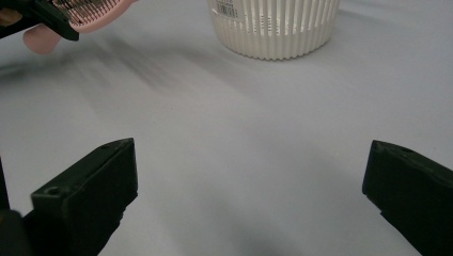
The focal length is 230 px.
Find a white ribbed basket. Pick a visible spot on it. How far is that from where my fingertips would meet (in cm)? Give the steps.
Where the fingertips would meet: pixel (244, 141), depth ≈ 11.2 cm
White ribbed basket: pixel (270, 29), depth ≈ 22.4 cm
Forward = object depth − fingertip depth = 22.4 − 11.2 = 11.2 cm
Right of the fingertips ≈ 3.4 cm
Down from the fingertips ≈ -10.2 cm
Straight-line distance = √(forward² + right² + down²) = √(11.2² + 3.4² + (-10.2)²) = 15.5 cm
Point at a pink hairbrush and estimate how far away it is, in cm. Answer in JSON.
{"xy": [90, 14], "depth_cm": 20.3}
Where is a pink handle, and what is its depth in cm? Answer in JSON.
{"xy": [42, 40], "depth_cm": 27.1}
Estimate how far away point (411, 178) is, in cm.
7.0
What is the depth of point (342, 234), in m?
0.136
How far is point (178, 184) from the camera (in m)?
0.175
